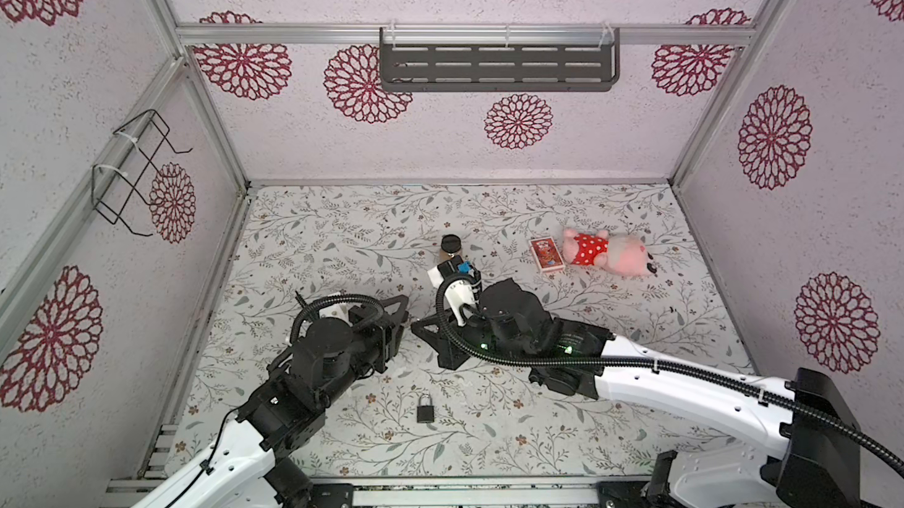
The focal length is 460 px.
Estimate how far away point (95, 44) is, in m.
0.750
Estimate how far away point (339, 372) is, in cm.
57.7
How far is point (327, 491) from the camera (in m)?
0.769
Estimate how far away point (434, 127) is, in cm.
115.0
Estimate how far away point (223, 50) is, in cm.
98.4
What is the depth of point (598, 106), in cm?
111.3
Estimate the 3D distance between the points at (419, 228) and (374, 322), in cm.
51.0
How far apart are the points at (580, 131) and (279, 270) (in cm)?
81.1
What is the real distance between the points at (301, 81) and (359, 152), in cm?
23.4
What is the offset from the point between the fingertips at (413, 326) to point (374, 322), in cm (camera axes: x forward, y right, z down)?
-6.7, -5.1, -2.0
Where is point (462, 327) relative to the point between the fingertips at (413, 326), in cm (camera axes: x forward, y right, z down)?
-7.8, 7.3, -1.6
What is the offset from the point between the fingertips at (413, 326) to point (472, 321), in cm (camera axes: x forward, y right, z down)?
-7.6, 8.6, -2.4
